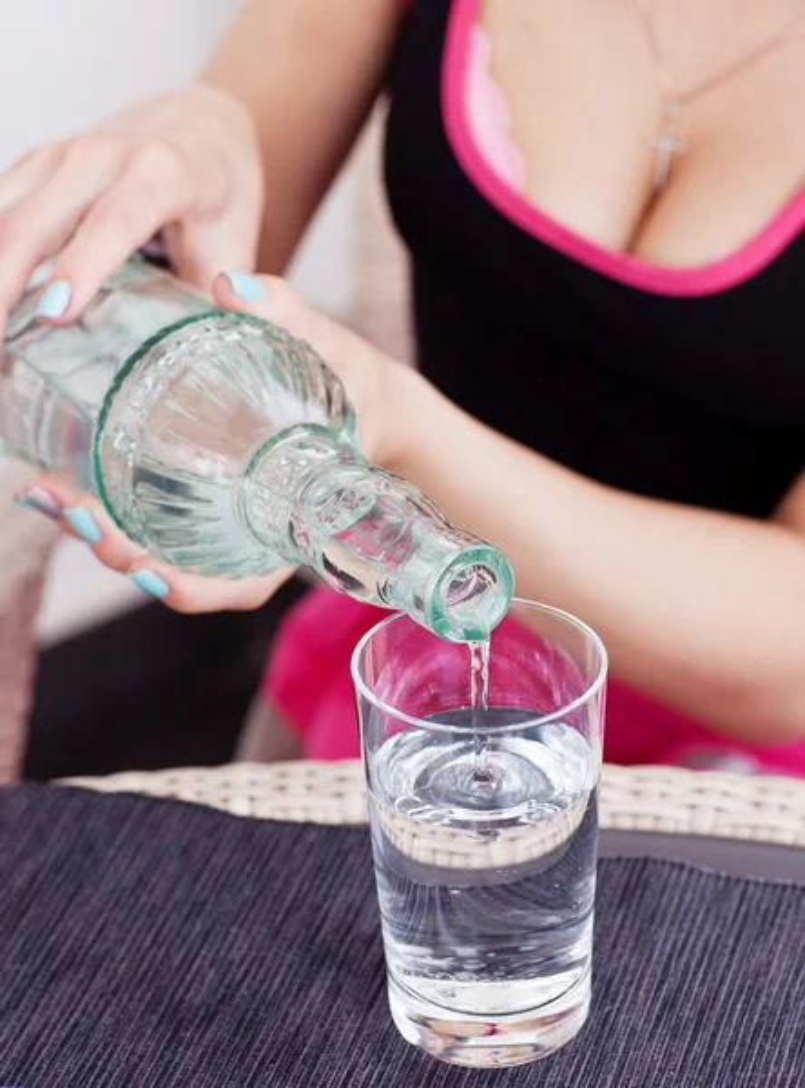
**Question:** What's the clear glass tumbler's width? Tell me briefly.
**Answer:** Maybe 0.066 m.

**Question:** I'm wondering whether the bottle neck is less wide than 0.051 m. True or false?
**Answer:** True.

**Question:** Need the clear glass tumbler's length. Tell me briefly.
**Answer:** I'd say 0.136 m.

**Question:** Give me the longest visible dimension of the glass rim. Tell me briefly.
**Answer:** Best guess, 0.074 m.

